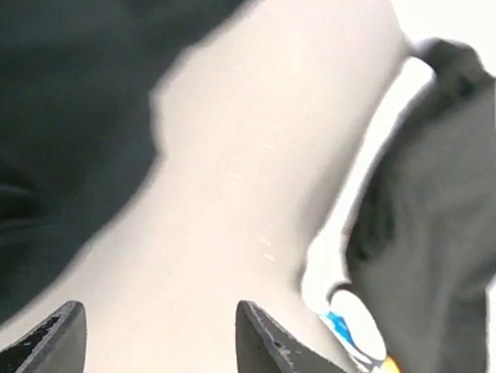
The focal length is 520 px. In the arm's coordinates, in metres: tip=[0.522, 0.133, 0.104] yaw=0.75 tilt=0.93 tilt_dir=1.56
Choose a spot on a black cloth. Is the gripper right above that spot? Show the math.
Black cloth: pixel (431, 241)
Going straight down, the gripper lands at: (45, 261)
Error right in the picture ≈ 0.274 m
Error up in the picture ≈ -0.032 m (as if seen from straight overhead; perspective puts the point's pixel above the landing spot)
Picture right, in the arm's axes = (cos(yaw), sin(yaw)) = (cos(0.75), sin(0.75)) = (0.732, 0.682)
Picture up, in the arm's axes = (-sin(yaw), cos(yaw)) = (-0.682, 0.732)
Move = error right × picture right + error up × picture up = 0.274 × (0.732, 0.682) + (-0.032) × (-0.682, 0.732) = (0.222, 0.163) m
New position = tip + move = (0.522, 0.133) + (0.222, 0.163) = (0.744, 0.296) m
Length of the move = √(0.222² + 0.163²) = 0.275 m
Lined up (within 0.02 m)? 0.275 ≥ 0.02, so no
